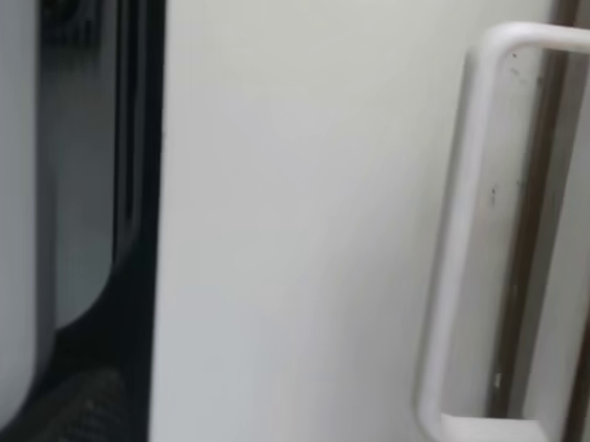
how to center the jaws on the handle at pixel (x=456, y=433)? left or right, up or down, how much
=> Right by 1.3 cm; down by 6.3 cm
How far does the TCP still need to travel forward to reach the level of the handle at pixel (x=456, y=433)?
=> 6.5 cm
